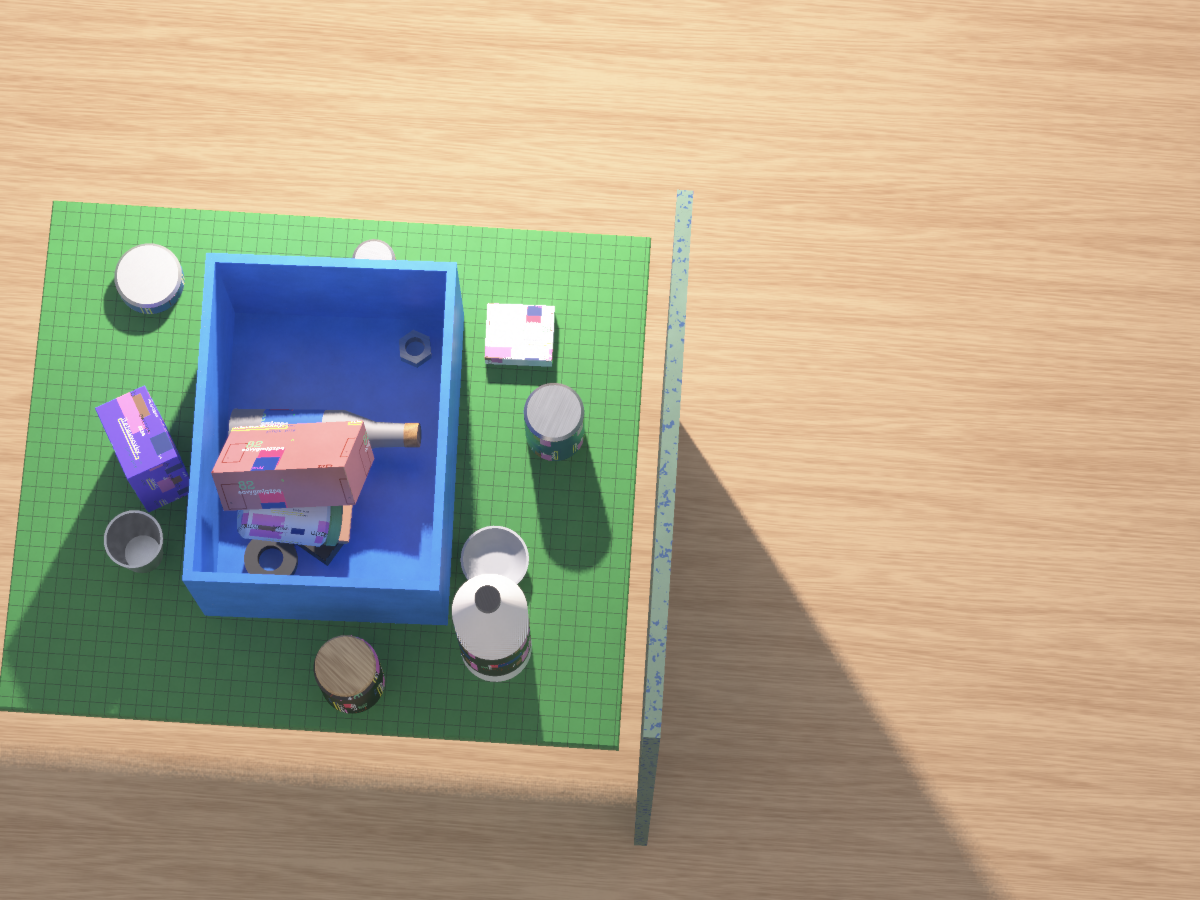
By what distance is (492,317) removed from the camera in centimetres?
399.1

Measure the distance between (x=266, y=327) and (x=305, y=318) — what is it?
0.165 ft

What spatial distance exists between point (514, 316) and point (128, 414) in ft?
1.672

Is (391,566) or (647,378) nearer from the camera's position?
(391,566)

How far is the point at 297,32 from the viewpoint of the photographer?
5.088 meters

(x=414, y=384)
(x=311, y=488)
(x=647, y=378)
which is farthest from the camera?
(x=647, y=378)

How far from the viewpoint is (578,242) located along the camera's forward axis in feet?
13.266

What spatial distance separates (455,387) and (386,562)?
0.238 m

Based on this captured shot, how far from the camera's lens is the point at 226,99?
5061mm

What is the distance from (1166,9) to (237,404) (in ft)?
6.139

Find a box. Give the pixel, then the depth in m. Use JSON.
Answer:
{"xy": [519, 334], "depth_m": 3.986}

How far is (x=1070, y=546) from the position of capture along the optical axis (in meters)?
4.888

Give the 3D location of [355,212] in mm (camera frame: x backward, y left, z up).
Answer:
(-5016, 385, 374)

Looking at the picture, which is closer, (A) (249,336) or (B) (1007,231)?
(A) (249,336)

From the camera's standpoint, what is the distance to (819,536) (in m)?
4.892

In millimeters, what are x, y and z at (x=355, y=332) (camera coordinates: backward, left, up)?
(-4012, 308, 148)

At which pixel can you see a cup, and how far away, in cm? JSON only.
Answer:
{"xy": [134, 541], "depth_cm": 394.7}

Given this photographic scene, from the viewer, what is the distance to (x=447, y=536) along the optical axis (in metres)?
3.845

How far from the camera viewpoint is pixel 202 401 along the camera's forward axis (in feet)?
12.357
